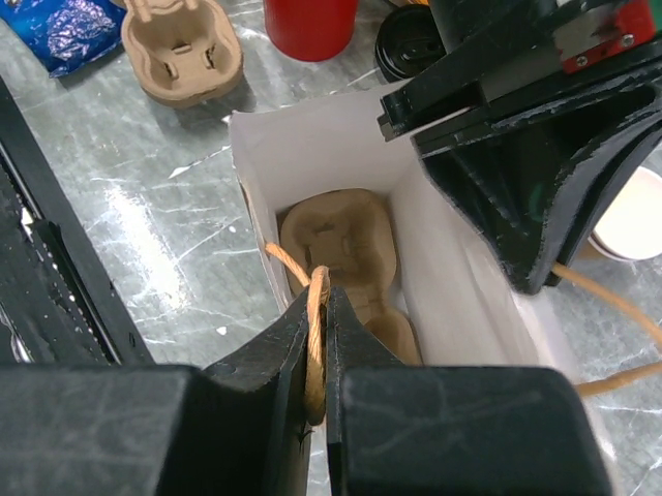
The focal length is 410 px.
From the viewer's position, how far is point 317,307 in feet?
0.382

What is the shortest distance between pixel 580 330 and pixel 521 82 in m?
0.436

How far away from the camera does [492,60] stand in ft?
0.341

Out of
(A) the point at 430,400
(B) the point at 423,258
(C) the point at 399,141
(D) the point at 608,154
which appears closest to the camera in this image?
(A) the point at 430,400

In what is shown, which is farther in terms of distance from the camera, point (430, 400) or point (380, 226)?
point (380, 226)

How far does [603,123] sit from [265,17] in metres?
0.441

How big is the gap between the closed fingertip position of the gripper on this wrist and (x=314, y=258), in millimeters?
262

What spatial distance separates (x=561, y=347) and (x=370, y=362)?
144 mm

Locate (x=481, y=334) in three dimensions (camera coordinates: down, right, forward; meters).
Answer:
(0.055, 0.089, 0.252)

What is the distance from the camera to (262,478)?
0.226ft

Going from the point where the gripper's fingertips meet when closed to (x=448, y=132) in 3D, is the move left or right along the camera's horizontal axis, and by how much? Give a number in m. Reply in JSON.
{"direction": "right", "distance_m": 0.045}

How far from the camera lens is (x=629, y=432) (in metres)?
0.437

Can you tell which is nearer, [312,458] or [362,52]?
[312,458]

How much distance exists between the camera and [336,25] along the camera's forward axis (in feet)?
1.411

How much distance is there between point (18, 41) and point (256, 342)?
554mm

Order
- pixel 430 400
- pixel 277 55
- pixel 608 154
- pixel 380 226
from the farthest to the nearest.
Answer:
pixel 277 55, pixel 380 226, pixel 608 154, pixel 430 400

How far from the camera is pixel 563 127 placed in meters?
0.122

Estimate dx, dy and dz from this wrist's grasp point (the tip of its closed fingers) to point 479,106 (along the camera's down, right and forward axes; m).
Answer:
(-0.063, 0.050, -0.019)

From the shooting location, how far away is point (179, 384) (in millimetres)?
38

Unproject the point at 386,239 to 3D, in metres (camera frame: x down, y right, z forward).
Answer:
(-0.006, 0.046, 0.396)

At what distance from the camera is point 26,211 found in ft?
1.389

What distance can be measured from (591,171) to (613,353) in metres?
0.431

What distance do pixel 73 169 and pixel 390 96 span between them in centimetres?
41.9

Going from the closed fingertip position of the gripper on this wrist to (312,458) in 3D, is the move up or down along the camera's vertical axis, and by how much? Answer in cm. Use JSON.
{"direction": "down", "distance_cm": 19.6}

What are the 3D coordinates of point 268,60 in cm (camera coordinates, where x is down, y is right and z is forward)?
(-21.6, -8.2, 47.2)

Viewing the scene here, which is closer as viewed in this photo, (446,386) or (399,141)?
(446,386)

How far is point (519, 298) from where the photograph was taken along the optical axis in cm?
19.3
